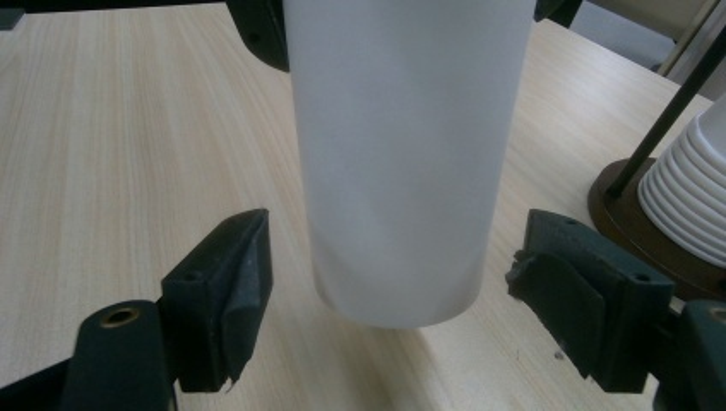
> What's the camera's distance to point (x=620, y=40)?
1.774 m
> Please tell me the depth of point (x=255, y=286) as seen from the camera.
0.081 m
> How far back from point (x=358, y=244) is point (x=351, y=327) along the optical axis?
0.060 m
